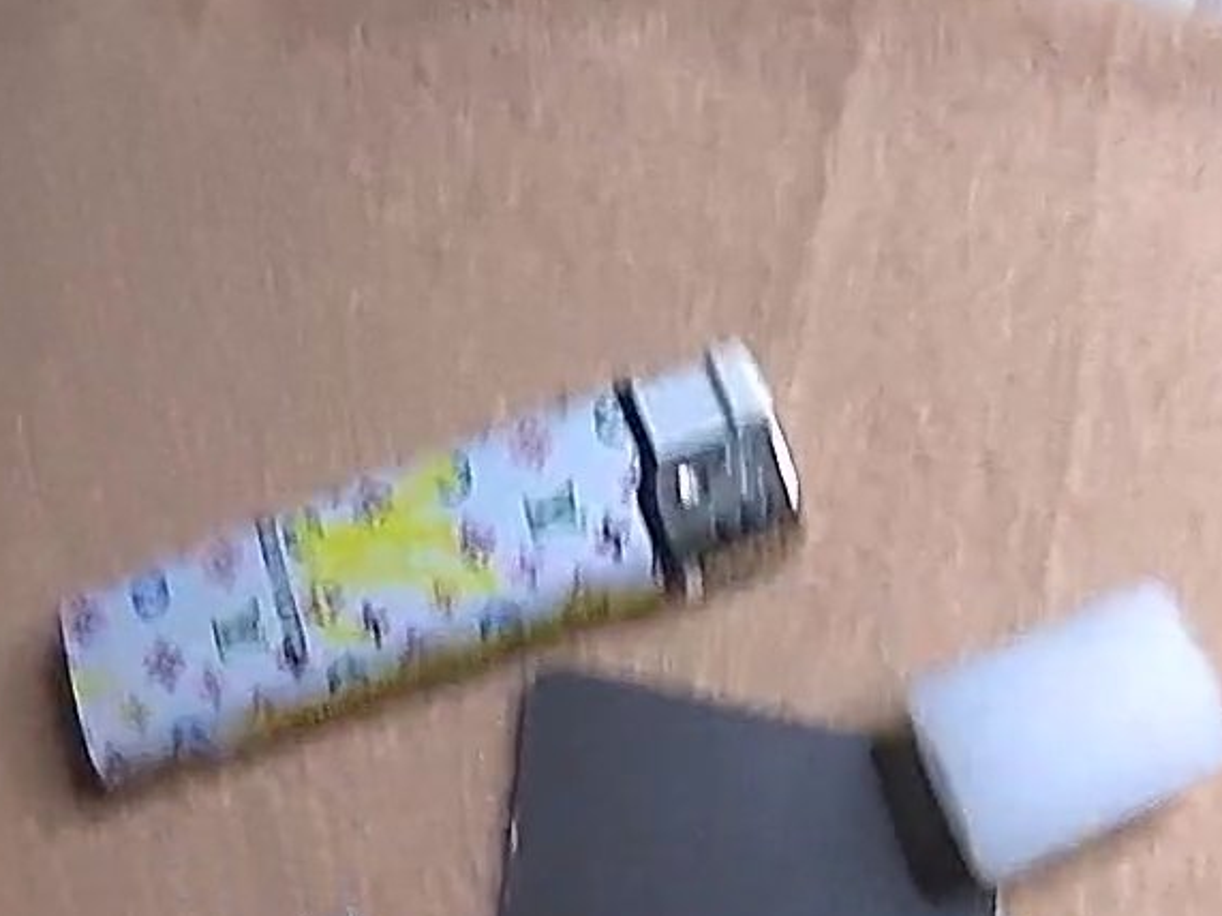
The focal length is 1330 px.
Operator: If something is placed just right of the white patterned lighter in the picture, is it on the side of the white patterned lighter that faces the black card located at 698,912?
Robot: Yes
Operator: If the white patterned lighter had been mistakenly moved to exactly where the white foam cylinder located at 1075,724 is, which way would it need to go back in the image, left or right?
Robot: Left
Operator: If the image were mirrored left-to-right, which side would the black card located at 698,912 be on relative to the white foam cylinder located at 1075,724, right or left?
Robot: Right
